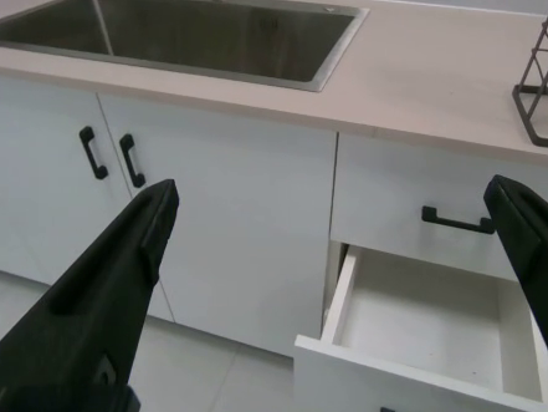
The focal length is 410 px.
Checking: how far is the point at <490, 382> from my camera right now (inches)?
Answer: It's roughly 25.9 in from the lens.
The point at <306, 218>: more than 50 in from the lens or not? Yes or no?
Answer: No
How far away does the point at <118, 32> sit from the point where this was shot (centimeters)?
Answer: It's 105.0 cm away.
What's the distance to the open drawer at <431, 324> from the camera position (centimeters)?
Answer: The depth is 74.3 cm.
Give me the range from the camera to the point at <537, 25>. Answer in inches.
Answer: I'd estimate 32.3 in.
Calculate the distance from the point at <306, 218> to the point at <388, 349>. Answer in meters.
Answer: Best guess: 0.286 m.
